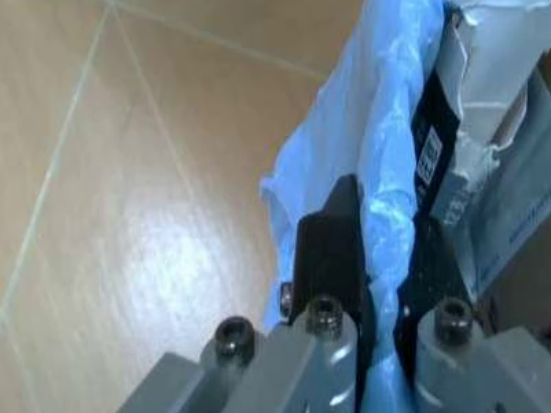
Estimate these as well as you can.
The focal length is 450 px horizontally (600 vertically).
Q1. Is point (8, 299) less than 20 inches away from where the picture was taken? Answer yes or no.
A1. yes

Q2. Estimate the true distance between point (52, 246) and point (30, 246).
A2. Looks like 0.6 inches.

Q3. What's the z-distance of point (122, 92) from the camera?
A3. Looks like 15.1 inches.

